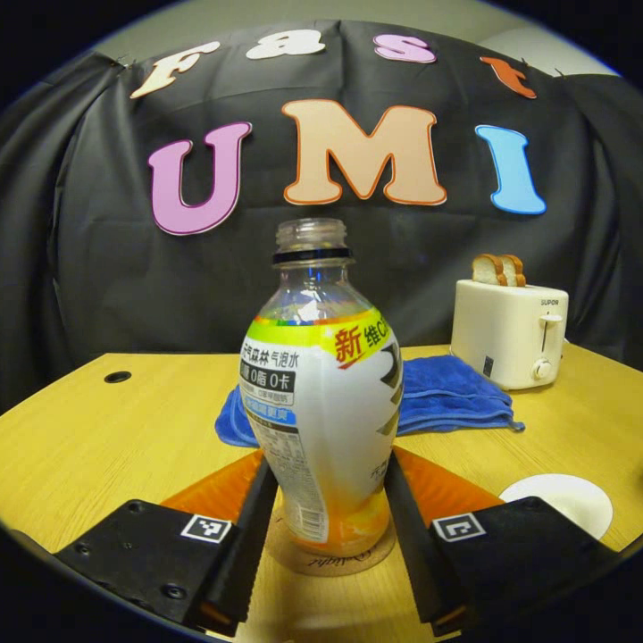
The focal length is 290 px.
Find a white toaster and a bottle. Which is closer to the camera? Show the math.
White toaster: at (508, 327), depth ~ 33.2 cm
Bottle: at (321, 364), depth ~ 8.1 cm
Comparison: 8.1 < 33.2
Answer: bottle
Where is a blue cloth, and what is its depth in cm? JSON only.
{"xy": [453, 400], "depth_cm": 28.6}
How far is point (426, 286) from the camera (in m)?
0.60
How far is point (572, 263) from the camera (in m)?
0.58
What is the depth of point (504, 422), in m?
0.26
